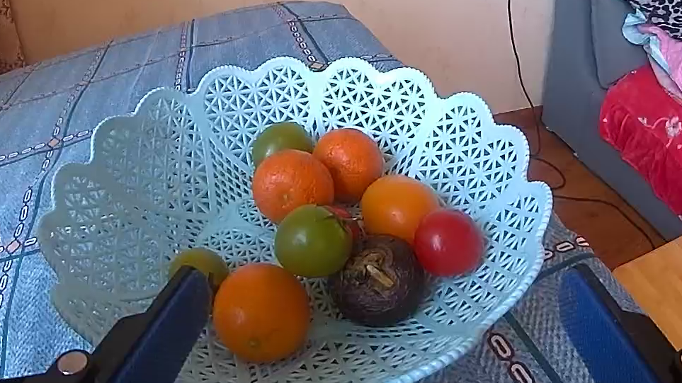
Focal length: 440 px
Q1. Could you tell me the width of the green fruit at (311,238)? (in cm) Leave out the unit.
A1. 2.8

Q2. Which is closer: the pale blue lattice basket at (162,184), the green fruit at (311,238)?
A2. green fruit

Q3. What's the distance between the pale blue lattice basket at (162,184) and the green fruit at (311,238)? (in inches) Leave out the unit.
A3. 4.3

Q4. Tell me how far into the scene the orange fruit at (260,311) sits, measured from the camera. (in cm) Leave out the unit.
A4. 13.9

